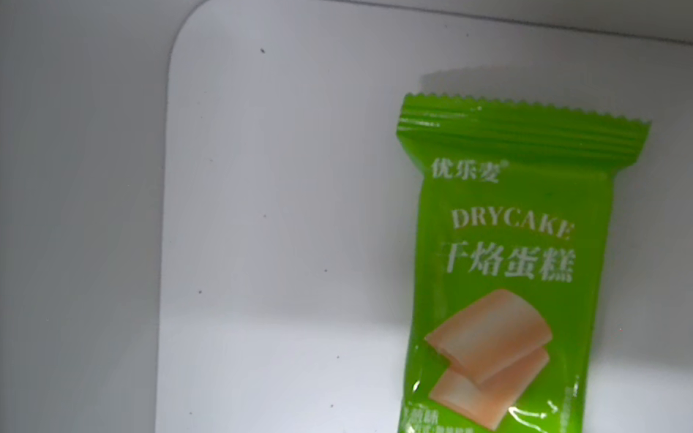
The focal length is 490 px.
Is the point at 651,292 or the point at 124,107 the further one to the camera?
the point at 124,107

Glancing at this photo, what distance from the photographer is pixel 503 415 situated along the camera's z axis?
0.374 ft

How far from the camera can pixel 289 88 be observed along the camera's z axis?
0.458 feet

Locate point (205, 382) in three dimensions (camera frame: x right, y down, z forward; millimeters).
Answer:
(-40, 47, 154)

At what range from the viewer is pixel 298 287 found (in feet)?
0.467

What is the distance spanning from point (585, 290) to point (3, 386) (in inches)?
4.98

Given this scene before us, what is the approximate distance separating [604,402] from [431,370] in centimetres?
4.8

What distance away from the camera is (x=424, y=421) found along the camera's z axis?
0.394 feet

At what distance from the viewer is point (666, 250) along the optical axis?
0.363ft

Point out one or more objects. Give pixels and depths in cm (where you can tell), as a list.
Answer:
- storage box [61,208]
- green cookie packet [498,281]: 11.2 cm

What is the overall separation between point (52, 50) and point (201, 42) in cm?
4.0

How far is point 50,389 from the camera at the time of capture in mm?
124

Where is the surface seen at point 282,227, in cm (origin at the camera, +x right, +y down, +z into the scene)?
(-1.6, 0.3, 14.3)

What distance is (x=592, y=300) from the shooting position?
10.7 centimetres

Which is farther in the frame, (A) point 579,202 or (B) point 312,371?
(B) point 312,371

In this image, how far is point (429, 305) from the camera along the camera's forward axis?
0.385 ft

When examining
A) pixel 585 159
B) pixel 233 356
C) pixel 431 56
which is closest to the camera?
pixel 585 159
